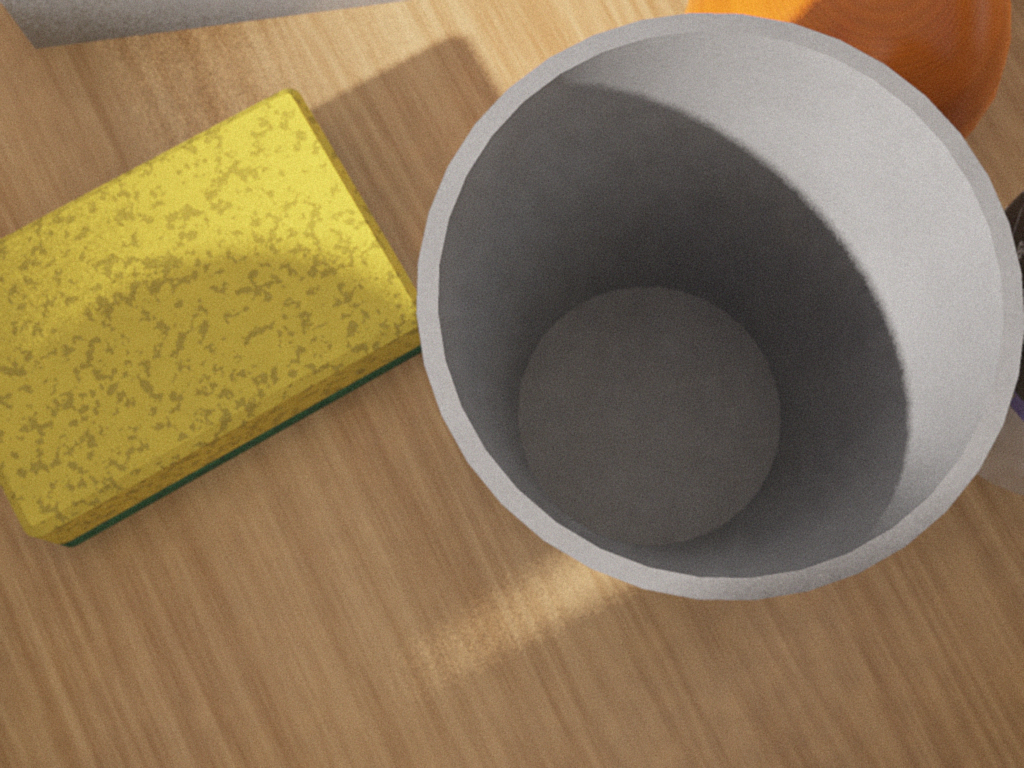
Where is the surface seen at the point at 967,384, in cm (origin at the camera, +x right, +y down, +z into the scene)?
(6.7, 0.0, 20.5)

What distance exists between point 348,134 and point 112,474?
92 millimetres

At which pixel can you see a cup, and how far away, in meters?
(720, 306), 0.293 meters

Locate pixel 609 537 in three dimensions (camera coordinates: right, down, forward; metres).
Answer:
(0.020, 0.031, 0.284)

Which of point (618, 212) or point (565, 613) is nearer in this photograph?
point (618, 212)

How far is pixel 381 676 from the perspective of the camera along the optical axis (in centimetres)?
28.1

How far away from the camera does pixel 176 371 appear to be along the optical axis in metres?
0.268

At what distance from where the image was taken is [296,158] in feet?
0.911

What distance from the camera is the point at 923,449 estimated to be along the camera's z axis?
0.687ft

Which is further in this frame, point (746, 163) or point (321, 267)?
point (321, 267)

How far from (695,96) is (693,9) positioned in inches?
2.26

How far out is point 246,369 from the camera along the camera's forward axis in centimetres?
26.9

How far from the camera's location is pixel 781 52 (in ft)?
0.686

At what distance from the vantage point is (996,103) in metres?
0.309

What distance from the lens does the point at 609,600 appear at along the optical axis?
285 mm

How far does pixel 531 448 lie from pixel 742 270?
0.056m

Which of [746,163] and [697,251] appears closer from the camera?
[746,163]

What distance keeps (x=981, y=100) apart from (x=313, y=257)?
132mm
